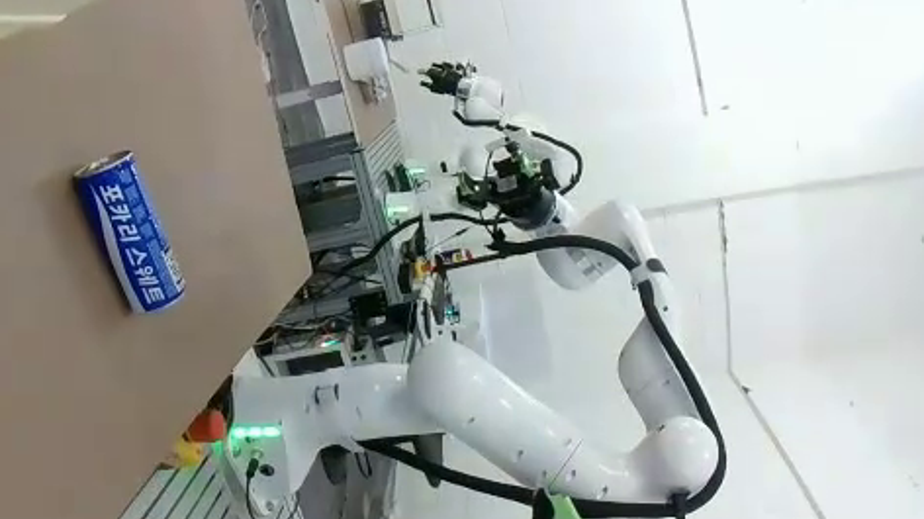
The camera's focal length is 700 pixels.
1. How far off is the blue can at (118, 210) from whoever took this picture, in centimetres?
Approximately 53.3 centimetres.
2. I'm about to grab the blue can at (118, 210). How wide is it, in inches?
Close to 2.0 inches.
